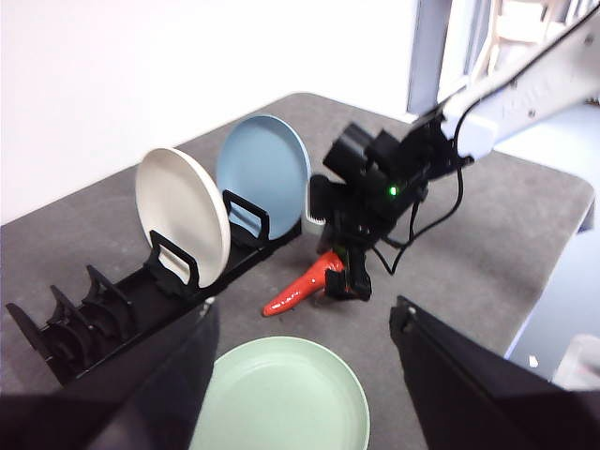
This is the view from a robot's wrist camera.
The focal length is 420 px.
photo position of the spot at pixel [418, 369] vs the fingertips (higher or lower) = lower
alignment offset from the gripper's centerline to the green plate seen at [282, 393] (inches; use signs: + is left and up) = +1.1, -11.4
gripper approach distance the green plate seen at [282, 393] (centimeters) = 28.6
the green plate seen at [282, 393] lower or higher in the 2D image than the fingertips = lower
